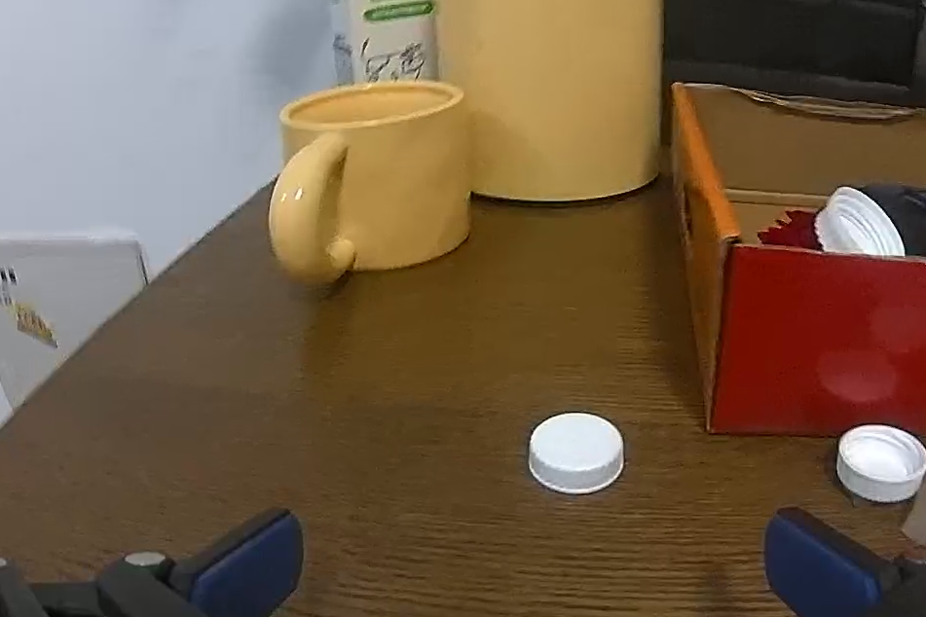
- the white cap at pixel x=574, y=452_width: 3 cm.
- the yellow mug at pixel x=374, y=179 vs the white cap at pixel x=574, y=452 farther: The yellow mug.
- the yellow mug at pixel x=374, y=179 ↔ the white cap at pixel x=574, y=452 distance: 17 cm.
